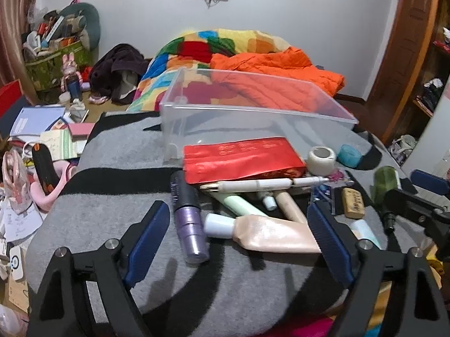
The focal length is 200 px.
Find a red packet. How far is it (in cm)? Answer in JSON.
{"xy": [238, 157], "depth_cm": 20.8}
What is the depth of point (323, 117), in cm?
23.4
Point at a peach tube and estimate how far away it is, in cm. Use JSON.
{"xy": [277, 232], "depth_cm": 15.2}
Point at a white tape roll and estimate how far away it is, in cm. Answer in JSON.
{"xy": [321, 157], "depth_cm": 23.7}
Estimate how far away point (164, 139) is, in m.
0.222
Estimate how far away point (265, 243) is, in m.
0.146
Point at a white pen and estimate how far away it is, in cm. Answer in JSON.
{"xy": [264, 184], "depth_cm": 19.0}
